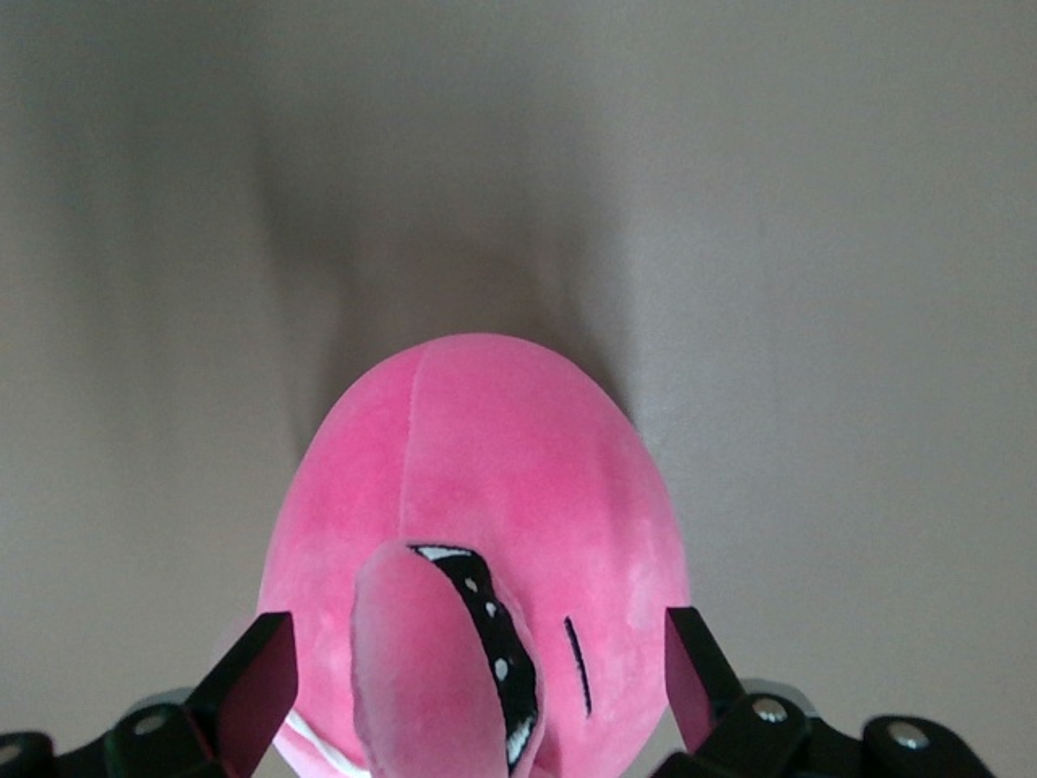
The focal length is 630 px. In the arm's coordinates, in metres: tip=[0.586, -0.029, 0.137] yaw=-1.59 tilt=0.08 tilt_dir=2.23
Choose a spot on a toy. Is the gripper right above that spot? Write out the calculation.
Toy: pixel (488, 519)
Where the gripper would land: (481, 619)
Gap right in the picture ≈ 0.002 m
Gap up in the picture ≈ 0.023 m
Picture right, in the arm's axes = (cos(yaw), sin(yaw)) = (cos(-1.59), sin(-1.59)) = (-0.019, -1.000)
Picture up, in the arm's axes = (-sin(yaw), cos(yaw)) = (1.000, -0.019)
Move = gap right * picture right + gap up * picture up = 0.002 * (-0.019, -1.000) + 0.023 * (1.000, -0.019) = (0.023, -0.002) m
Target = tip + move = (0.586, -0.029) + (0.023, -0.002) = (0.609, -0.031) m
Length of the move = sqrt(0.023^2 + (-0.002)^2) = 0.023 m
Lined up (within 0.02 m)? 0.023 >= 0.02, so no
